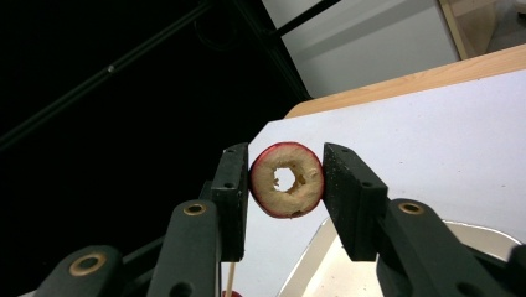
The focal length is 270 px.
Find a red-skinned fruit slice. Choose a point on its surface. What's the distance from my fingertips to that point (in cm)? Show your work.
Where the fingertips would meet: at (283, 163), depth ≈ 11.2 cm
Red-skinned fruit slice: at (285, 204), depth ≈ 8.2 cm
Ahead = object depth - fingertip depth = 8.2 - 11.2 = -3.0 cm
Right of the fingertips ≈ -0.2 cm
Down from the fingertips ≈ 1.1 cm
Total distance = √(ahead² + right² + down²) = √((-3.0)² + (-0.2)² + 1.1²) = 3.2 cm
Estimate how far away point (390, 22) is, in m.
1.304
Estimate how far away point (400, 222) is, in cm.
6.2
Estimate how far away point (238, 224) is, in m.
0.074
